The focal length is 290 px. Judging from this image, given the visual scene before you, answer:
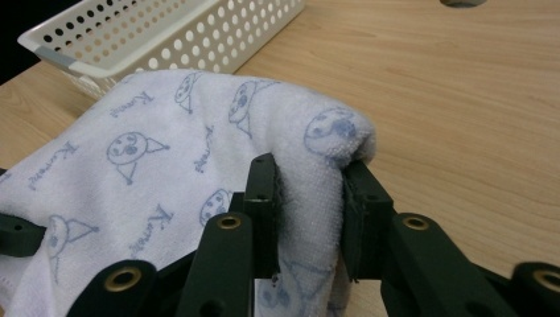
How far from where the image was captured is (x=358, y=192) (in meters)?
0.077

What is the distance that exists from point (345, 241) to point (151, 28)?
17.84 inches

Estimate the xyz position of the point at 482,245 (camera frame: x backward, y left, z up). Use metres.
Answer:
(-0.167, -0.120, -0.050)

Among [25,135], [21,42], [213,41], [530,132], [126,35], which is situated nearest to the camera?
[530,132]

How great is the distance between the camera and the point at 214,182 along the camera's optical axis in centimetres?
12.3

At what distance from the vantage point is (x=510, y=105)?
8.86 inches

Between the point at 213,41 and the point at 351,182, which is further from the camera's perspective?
the point at 213,41

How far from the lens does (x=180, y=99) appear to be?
6.51 inches

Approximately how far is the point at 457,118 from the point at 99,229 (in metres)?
0.251

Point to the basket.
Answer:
[159, 33]

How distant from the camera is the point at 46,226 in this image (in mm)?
131

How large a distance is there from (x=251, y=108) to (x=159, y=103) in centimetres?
7.8

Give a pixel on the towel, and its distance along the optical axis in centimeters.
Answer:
[198,152], 13.7 centimeters

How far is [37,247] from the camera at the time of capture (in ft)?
0.428

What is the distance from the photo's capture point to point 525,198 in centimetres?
17.8

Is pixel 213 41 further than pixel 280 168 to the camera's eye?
Yes

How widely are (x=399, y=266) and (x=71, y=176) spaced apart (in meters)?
0.143

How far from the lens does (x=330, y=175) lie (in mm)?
87

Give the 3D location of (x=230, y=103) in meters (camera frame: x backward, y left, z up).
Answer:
(-0.137, 0.023, 0.026)
